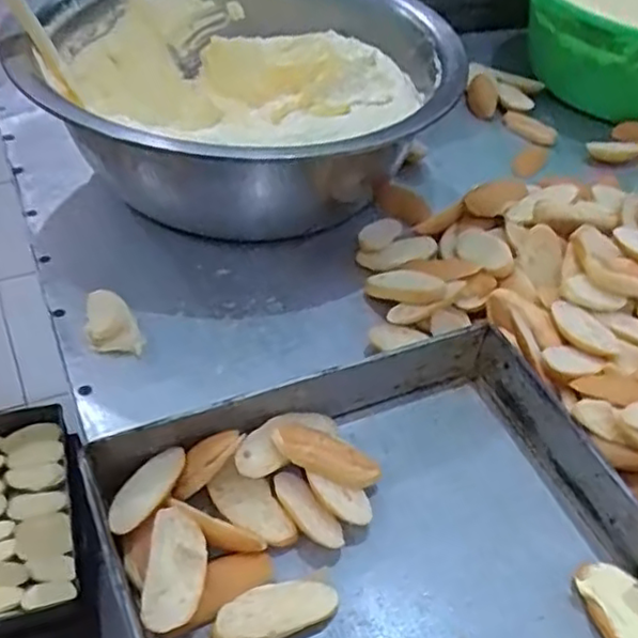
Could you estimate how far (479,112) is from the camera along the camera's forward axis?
1.024 meters

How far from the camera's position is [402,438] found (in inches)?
23.19

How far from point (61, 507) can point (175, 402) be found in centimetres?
52.5

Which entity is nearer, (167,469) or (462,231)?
(167,469)

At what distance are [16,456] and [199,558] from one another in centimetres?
73.1

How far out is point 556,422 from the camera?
543mm

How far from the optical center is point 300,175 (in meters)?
0.718

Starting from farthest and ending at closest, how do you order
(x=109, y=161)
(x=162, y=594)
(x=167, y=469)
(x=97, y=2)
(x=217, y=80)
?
(x=217, y=80), (x=97, y=2), (x=109, y=161), (x=167, y=469), (x=162, y=594)

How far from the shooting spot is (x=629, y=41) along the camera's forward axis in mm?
960

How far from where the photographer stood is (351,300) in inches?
28.45

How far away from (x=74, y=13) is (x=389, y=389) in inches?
23.10

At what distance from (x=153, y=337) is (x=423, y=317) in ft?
0.864

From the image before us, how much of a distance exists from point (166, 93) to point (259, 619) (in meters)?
0.714

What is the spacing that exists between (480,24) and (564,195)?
22.76 inches

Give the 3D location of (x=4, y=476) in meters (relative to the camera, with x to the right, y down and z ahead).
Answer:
(-0.487, 0.247, 1.058)

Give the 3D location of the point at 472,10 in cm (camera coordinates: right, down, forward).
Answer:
(26.0, -50.8, 122.5)

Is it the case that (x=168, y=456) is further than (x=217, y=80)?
No

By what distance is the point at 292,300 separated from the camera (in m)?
0.712

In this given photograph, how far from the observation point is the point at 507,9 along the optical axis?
122.7cm

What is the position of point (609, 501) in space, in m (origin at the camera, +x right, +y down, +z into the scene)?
(0.224, 0.141, 0.503)

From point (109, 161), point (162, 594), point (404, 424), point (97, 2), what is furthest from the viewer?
point (97, 2)

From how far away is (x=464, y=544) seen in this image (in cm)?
52.6

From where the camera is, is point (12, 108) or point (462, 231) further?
point (12, 108)
